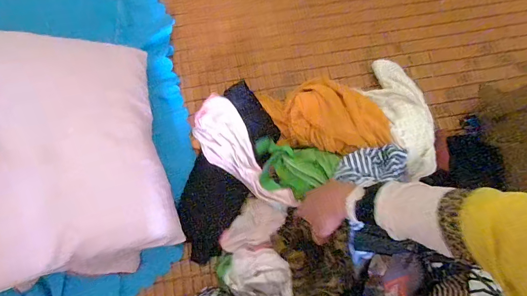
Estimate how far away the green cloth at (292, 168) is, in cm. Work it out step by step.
Opposite edges: (255, 147), (338, 166)
Physical span: about 16.3 cm
Span in the image = sqrt((338 - 255)^2 + (166 - 147)^2) = 85 px
Focal length: about 330 px
Depth = focal length * physical span / span in the image = 330 * 16.3 / 85 = 63.3 cm
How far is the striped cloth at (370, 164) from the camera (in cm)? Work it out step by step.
Opposite edges: (333, 177), (407, 168)
Physical span: about 13.2 cm
Span in the image = sqrt((407 - 333)^2 + (177 - 168)^2) = 75 px
Depth = focal length * physical span / span in the image = 330 * 13.2 / 75 = 58.1 cm
